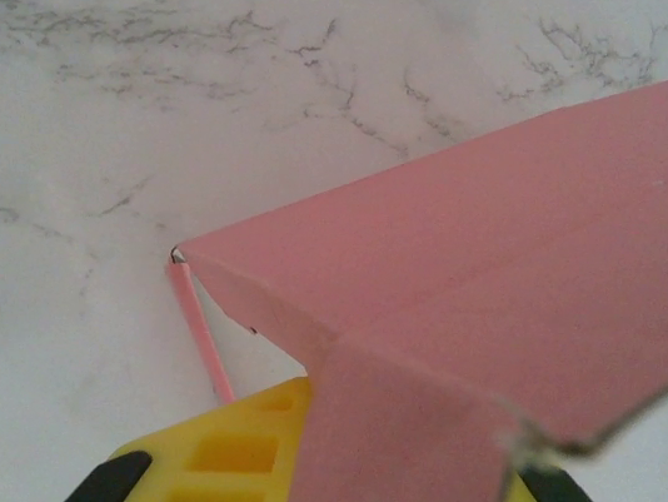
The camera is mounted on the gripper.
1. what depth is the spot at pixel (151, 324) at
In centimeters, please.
18.3 cm
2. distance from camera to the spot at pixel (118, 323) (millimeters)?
179 mm
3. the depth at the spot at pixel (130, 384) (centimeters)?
17.7 cm
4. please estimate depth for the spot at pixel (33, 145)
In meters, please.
0.177 m
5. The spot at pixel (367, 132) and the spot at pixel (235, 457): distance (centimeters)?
18.0 cm
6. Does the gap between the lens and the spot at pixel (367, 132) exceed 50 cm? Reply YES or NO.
NO
